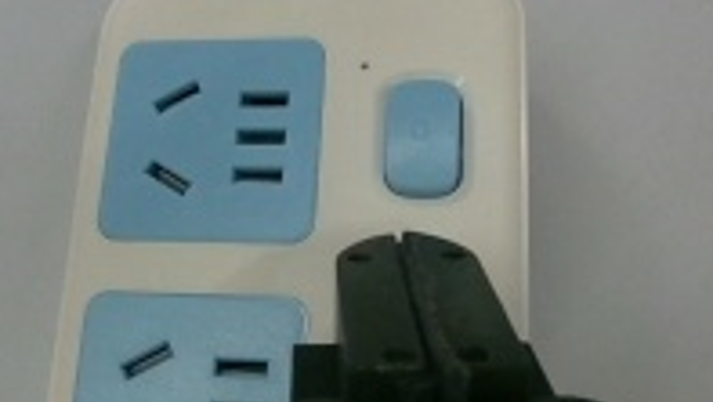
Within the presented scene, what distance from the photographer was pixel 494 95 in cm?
12.1

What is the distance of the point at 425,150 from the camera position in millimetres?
118

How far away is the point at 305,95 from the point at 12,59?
8.1 centimetres

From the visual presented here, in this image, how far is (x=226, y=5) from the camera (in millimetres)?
131

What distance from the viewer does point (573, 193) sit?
0.482ft

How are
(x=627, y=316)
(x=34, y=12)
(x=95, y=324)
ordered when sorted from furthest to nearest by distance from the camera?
(x=34, y=12)
(x=627, y=316)
(x=95, y=324)

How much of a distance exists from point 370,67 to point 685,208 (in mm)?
65

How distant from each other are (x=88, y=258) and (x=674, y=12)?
11.9 centimetres

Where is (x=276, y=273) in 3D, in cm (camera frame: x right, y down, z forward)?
(-1.2, 1.1, 11.5)

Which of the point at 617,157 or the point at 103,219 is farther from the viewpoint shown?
the point at 617,157

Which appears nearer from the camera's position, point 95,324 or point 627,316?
point 95,324

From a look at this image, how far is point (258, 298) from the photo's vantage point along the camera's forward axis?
11.4cm

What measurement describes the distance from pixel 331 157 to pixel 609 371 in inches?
2.45

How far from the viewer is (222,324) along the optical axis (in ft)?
0.373

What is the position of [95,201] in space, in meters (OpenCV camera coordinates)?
(-0.041, 0.000, 0.122)

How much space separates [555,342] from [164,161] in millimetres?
74

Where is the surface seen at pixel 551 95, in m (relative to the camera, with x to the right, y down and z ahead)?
(0.037, -0.020, 0.154)

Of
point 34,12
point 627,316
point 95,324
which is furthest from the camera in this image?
point 34,12

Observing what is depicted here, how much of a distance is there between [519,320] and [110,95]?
0.245ft

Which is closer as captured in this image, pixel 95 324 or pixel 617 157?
pixel 95 324

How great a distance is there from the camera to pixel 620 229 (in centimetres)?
14.4

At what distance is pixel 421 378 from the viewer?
76 millimetres

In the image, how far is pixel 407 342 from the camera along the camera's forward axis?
0.261 feet
